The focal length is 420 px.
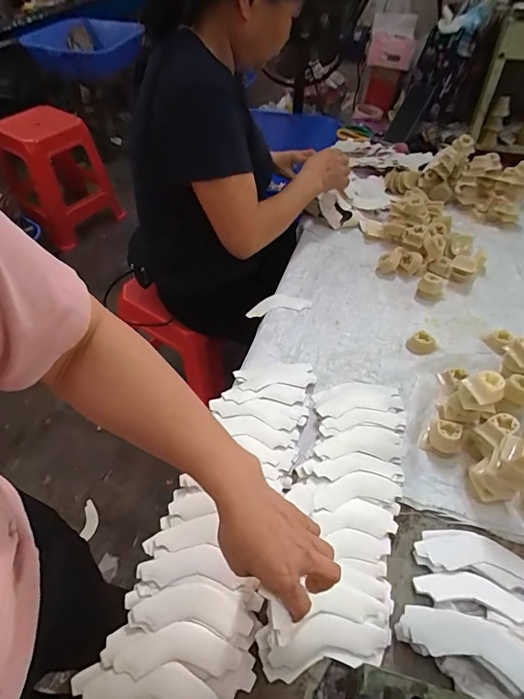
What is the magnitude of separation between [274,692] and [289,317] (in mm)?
518

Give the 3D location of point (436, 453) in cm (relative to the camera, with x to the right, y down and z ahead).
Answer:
(23.6, 14.0, 56.4)

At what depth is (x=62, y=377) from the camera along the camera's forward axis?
31.5 centimetres

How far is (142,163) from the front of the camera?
2.361ft

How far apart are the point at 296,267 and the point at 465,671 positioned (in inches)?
25.50

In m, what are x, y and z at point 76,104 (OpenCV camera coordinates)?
(-1.009, -1.335, 2.270)

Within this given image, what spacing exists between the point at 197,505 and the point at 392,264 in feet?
1.96

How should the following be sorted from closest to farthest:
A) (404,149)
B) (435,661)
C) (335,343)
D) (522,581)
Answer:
(435,661)
(522,581)
(335,343)
(404,149)

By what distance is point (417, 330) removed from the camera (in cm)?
72.2

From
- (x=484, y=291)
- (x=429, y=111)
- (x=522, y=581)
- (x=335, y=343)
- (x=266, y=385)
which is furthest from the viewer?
(x=429, y=111)

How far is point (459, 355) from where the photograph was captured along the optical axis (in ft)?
2.23

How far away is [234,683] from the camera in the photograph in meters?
0.40

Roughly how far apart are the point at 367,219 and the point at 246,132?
0.38m

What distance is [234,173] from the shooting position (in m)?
0.68

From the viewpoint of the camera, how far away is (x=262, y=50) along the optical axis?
2.189 feet

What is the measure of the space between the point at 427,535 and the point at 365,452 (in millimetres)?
117

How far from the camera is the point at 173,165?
0.67 metres

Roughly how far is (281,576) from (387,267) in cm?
66.2

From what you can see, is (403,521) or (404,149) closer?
(403,521)

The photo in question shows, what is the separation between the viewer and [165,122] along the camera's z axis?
2.093ft

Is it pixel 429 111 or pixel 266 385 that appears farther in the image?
pixel 429 111

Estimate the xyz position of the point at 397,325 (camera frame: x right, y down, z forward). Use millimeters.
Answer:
(238, -43, 734)

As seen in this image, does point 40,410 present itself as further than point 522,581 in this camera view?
Yes
